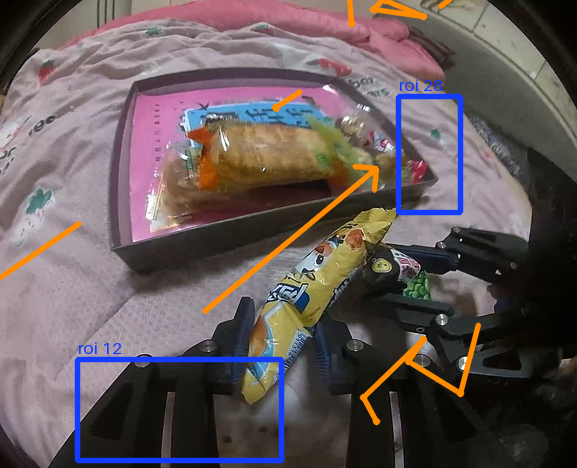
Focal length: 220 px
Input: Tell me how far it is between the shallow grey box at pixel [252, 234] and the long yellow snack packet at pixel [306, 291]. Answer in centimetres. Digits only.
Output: 5.6
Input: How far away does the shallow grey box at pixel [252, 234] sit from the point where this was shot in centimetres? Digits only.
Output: 13.5
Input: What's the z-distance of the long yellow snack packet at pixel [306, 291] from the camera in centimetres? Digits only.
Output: 9.6
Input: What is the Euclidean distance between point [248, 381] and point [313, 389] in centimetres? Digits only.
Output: 5.5
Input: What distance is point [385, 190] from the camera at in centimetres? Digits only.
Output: 16.0
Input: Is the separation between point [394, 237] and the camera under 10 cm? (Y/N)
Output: N
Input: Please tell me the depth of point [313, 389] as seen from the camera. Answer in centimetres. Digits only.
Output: 11.5
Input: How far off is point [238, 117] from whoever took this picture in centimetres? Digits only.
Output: 20.1
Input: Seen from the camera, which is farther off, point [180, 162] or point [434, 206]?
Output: point [434, 206]
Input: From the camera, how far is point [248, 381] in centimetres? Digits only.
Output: 8.2
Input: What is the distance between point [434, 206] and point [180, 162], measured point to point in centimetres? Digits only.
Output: 26.2
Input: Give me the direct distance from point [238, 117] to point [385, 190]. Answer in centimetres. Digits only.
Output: 16.2
